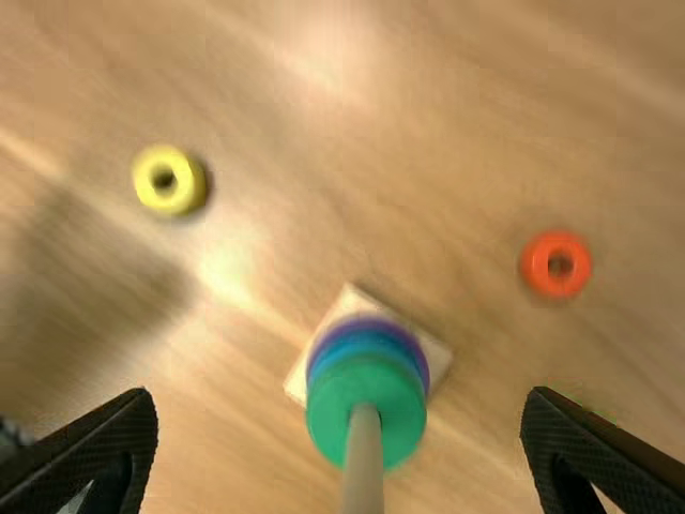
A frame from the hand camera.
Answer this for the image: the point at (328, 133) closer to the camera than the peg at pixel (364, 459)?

No.

